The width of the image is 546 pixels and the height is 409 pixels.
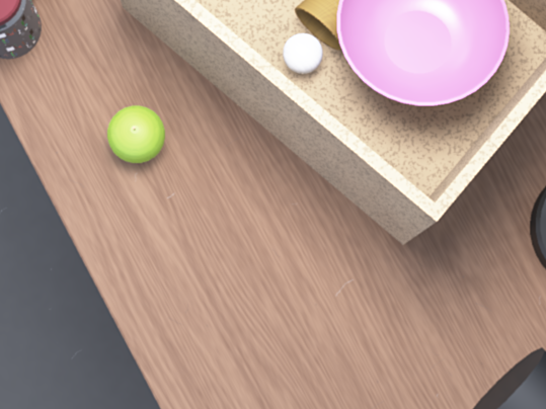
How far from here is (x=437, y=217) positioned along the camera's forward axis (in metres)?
1.158

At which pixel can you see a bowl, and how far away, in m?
(422, 27), 1.360 m

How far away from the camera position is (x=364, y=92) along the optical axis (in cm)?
139.3

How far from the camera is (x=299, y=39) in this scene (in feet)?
4.452

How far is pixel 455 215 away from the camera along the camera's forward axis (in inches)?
54.41

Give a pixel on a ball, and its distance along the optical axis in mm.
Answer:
[302, 54], 1353 mm

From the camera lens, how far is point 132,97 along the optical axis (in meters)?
1.385

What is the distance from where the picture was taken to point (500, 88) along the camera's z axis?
139.9 centimetres

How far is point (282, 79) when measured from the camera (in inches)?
46.02

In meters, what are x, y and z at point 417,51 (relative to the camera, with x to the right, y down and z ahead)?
(0.154, -0.164, 1.353)

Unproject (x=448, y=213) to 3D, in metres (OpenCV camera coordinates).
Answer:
(0.191, 0.009, 1.382)

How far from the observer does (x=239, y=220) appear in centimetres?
137.2
